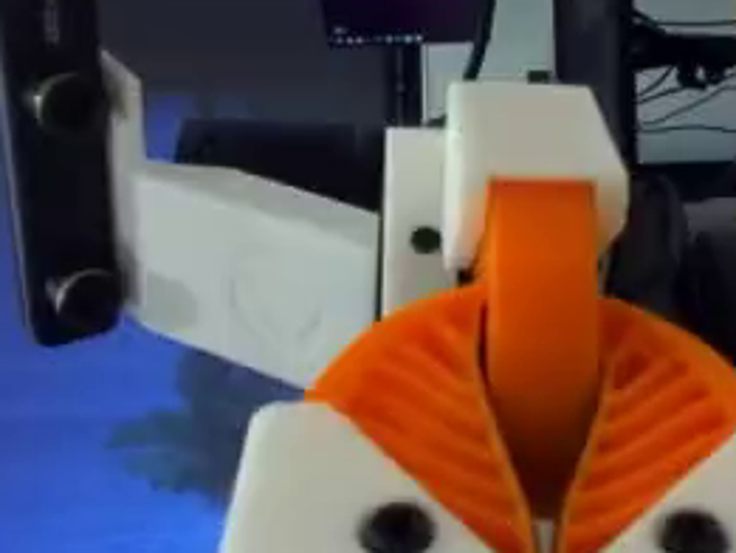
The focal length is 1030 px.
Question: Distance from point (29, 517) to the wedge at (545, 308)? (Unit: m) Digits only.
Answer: 2.43

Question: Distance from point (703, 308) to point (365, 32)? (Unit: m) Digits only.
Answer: 1.84

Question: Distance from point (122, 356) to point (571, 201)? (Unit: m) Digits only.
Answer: 2.51

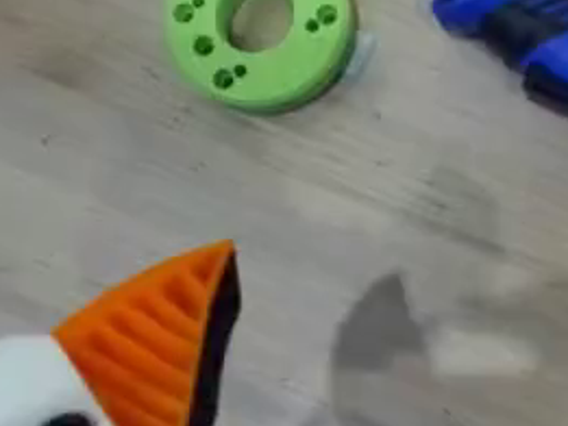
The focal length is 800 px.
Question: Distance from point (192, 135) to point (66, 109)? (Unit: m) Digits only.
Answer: 0.07

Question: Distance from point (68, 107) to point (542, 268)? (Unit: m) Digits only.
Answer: 0.25

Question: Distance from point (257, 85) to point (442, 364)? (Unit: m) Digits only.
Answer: 0.16

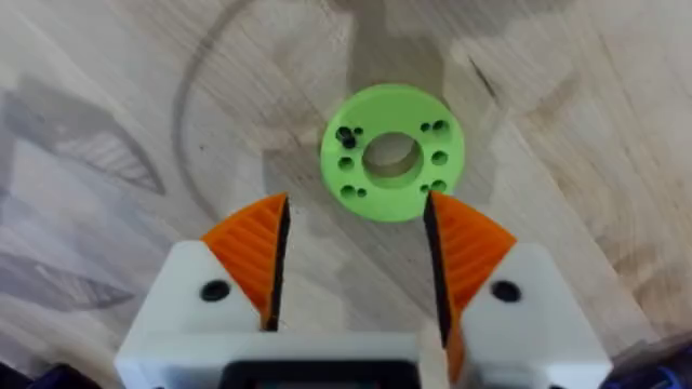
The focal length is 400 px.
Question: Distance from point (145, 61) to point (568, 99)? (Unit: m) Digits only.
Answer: 0.26

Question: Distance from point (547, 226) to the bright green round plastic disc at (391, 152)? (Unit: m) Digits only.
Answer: 0.13

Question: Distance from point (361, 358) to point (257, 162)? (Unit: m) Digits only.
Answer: 0.18

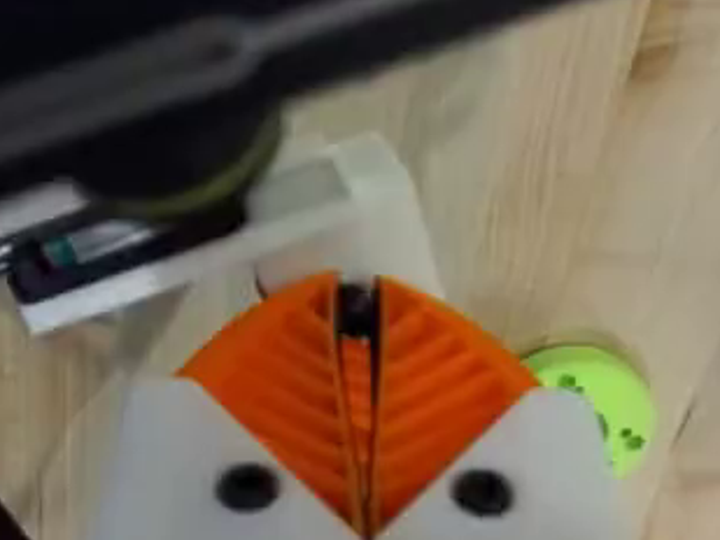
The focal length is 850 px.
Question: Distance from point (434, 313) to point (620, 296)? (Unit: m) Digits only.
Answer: 0.27

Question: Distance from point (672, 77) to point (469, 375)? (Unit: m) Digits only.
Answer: 0.25

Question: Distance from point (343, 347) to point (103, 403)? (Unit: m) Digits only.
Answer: 0.27

